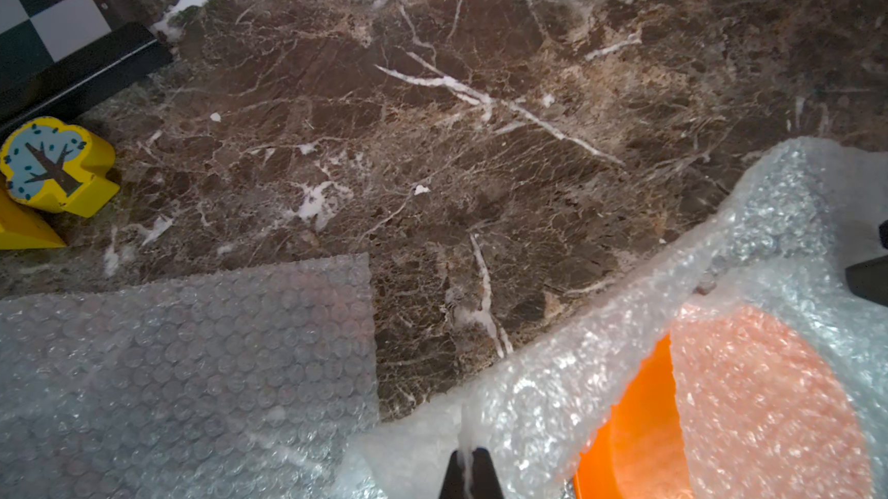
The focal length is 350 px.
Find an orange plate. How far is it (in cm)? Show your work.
Location: (632, 476)
Edge pixels: (574, 482), (686, 463)
Size in pixels = sqrt((686 - 574)^2 + (482 - 463)^2) = 114 px
Physical size: about 6.0 cm
Distance from the camera = focal length * physical size / size in pixels = 350 * 6.0 / 114 = 18.4 cm
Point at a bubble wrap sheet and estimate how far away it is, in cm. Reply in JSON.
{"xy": [793, 226], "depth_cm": 18.8}
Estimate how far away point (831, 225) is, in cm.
18.5
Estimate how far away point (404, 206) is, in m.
0.213
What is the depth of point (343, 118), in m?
0.223
